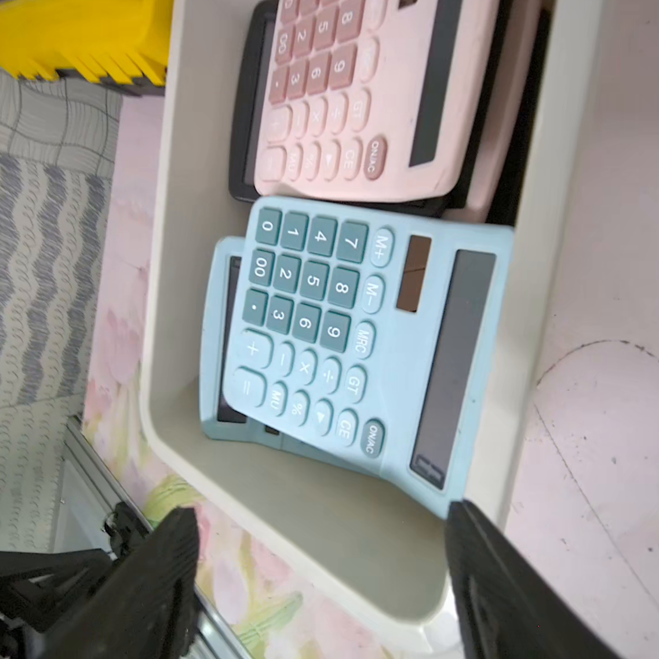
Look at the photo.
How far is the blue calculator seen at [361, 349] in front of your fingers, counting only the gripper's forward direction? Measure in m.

0.100 metres

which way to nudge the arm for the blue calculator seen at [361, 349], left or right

right

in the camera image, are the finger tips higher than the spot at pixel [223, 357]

no

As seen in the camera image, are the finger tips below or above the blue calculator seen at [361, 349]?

below

